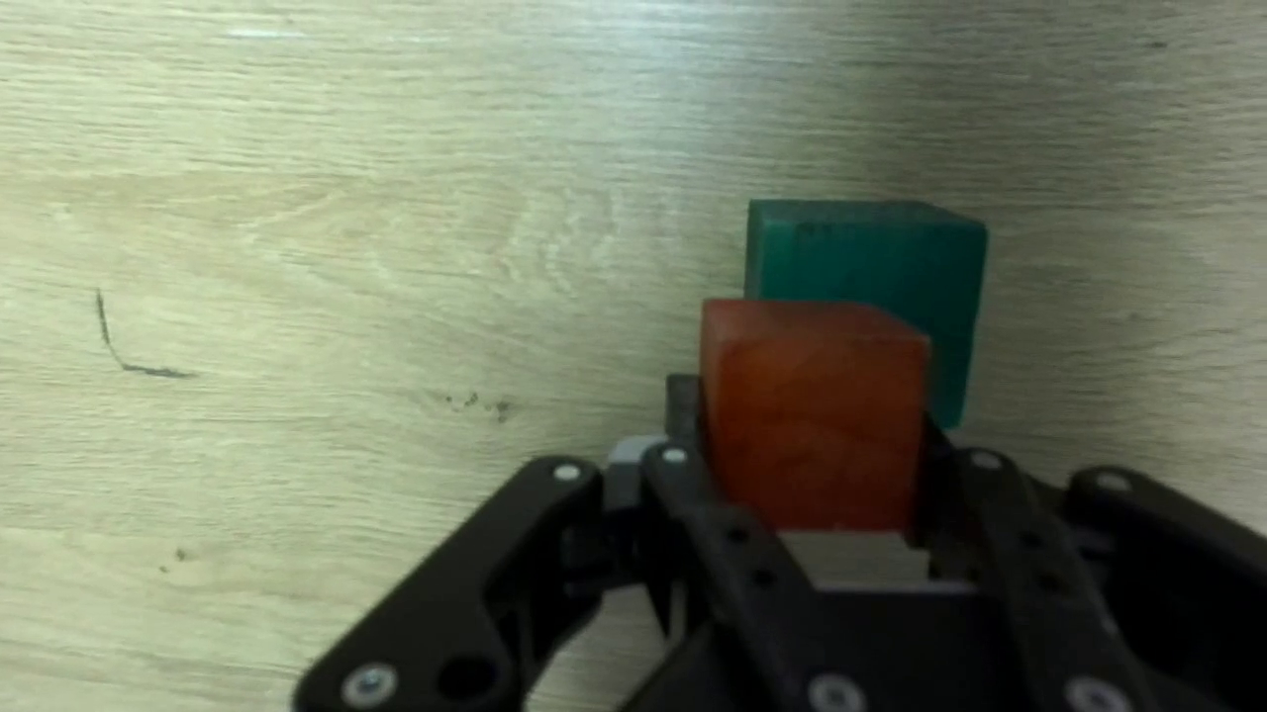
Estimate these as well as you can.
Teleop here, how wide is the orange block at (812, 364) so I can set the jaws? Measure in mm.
I'd say 40 millimeters.

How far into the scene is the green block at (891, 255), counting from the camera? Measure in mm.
I'd say 160 millimeters.

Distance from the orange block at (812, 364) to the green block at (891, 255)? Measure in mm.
Roughly 43 millimeters.

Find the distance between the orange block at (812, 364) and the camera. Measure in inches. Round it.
Around 5 inches.

